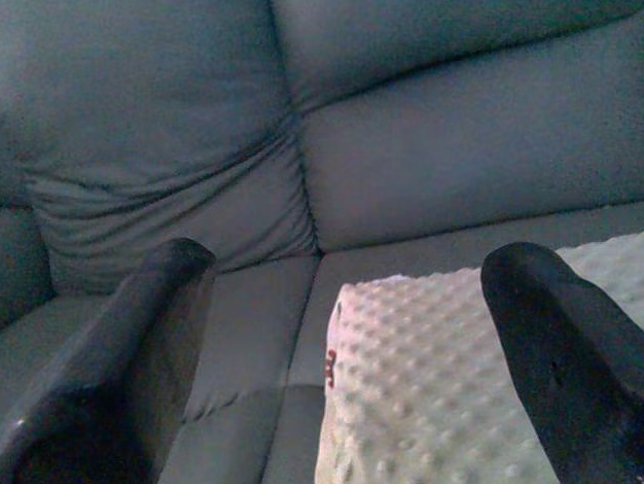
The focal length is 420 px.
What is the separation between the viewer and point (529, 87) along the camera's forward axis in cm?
59.2

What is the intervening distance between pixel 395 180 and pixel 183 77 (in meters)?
0.357

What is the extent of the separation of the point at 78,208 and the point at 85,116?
0.153 m

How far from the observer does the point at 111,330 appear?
6.5 centimetres

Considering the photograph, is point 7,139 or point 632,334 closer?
point 632,334

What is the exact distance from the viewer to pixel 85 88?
2.092 ft

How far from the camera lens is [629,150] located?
1.862 feet

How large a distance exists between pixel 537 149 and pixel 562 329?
0.594 meters

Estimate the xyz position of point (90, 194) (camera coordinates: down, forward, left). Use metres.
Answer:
(-0.079, 0.692, 0.384)

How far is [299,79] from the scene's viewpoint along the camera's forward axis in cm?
67.5

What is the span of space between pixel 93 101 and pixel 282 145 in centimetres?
29.8

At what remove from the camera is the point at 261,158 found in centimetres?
69.6

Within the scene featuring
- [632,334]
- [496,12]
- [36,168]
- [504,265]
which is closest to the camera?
[632,334]

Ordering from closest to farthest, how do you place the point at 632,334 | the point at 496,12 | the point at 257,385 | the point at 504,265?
the point at 632,334, the point at 504,265, the point at 257,385, the point at 496,12

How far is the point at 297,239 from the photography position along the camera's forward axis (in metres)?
0.694

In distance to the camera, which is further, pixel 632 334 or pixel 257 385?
pixel 257 385

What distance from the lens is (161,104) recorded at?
64.3 centimetres

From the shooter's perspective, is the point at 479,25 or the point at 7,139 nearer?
the point at 479,25

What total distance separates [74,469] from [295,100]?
692mm

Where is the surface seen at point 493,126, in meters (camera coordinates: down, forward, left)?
(-0.166, 0.598, -0.245)

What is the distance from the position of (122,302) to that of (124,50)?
0.670m

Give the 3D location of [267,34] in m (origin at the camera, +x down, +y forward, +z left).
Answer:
(-0.323, 0.651, 0.084)

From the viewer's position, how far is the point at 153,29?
61.1cm
